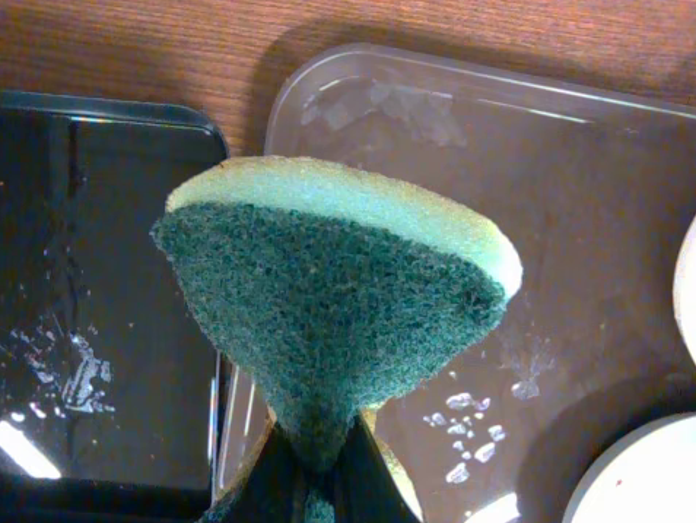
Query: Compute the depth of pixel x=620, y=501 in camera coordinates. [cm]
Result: 31.4cm
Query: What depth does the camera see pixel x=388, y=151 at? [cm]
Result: 26.4cm
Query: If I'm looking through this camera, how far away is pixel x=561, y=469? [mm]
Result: 315mm
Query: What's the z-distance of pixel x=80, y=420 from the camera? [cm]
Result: 28.7cm
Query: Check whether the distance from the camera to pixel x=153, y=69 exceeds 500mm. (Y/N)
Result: N
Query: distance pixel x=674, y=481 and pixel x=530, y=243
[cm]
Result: 19.3cm
